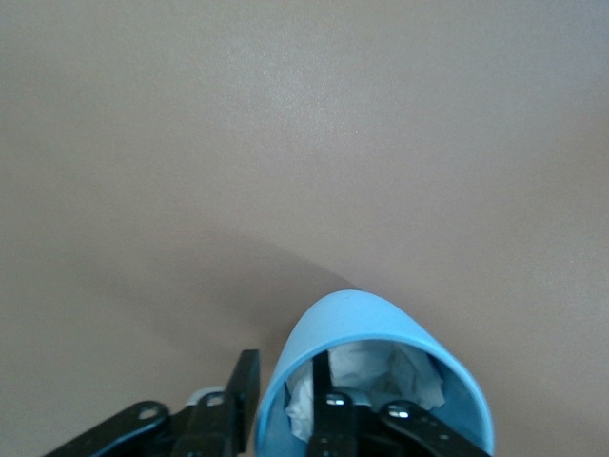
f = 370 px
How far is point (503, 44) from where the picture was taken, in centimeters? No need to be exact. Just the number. 20
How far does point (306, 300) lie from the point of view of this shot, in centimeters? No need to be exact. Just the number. 22
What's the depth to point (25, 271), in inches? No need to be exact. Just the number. 9
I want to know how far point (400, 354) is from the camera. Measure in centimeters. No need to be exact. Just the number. 18
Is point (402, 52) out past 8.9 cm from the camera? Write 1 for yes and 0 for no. 1
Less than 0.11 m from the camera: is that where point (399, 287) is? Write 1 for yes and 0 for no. 0
